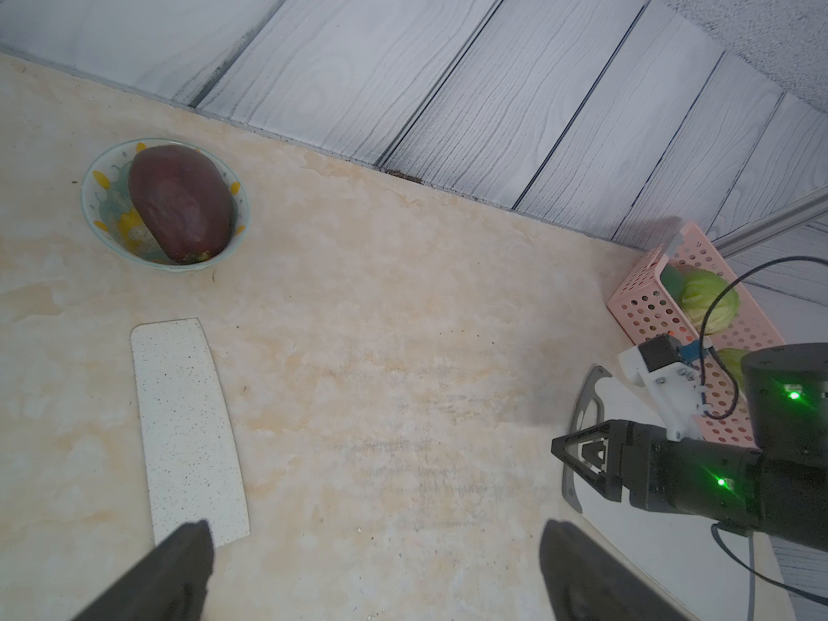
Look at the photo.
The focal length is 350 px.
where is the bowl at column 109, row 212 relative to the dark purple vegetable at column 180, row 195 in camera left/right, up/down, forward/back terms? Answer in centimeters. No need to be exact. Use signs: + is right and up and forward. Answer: (-6, -1, 1)
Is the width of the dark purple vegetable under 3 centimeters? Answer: No.
